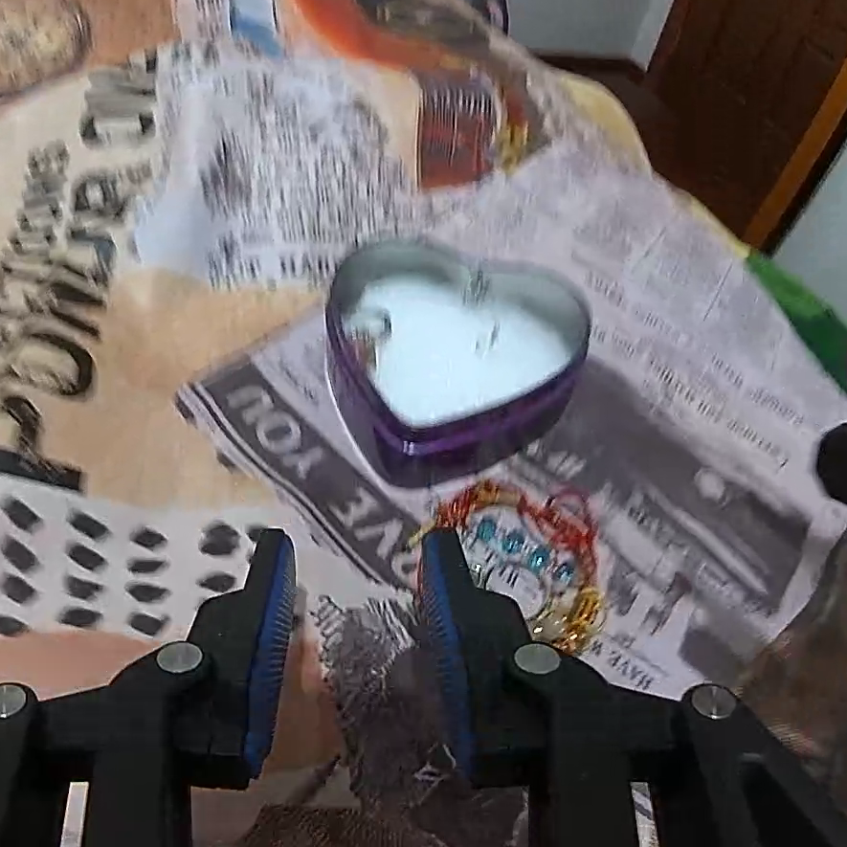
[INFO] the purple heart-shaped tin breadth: 8.8 cm
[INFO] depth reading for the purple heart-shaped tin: 21.0 cm
